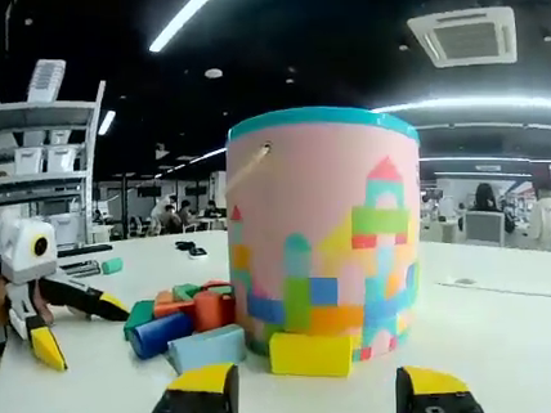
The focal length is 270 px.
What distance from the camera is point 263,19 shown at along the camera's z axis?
2.179 meters

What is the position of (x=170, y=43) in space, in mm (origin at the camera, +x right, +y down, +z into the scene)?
(-1174, -1811, 2398)

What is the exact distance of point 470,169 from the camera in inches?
166.32

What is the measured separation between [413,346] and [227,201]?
215 millimetres

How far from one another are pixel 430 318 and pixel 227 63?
11.236ft

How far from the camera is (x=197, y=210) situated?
550.1 centimetres

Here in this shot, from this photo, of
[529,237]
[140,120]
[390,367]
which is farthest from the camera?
[140,120]

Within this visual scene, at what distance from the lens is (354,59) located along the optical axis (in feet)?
8.974

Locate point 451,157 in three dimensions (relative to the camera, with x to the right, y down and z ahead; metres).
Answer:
(3.373, -1.088, 4.440)

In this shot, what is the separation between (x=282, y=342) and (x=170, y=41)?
3.055 metres

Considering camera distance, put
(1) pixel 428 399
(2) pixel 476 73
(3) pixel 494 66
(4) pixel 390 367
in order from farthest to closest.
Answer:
(2) pixel 476 73, (3) pixel 494 66, (4) pixel 390 367, (1) pixel 428 399

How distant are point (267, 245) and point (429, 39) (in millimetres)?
2603

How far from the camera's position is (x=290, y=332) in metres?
0.188

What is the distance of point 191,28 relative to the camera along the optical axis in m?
2.234

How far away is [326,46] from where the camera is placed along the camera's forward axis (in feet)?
8.420

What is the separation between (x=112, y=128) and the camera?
425.2 centimetres

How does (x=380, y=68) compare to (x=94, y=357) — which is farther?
(x=380, y=68)

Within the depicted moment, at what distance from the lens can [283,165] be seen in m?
0.190

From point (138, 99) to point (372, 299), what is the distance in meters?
4.399

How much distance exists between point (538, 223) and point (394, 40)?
2.275 metres

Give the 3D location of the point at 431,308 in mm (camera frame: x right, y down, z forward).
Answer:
(192, 121, 274)

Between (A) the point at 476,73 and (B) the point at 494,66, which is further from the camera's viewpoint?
(A) the point at 476,73

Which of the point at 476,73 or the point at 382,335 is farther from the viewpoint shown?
the point at 476,73
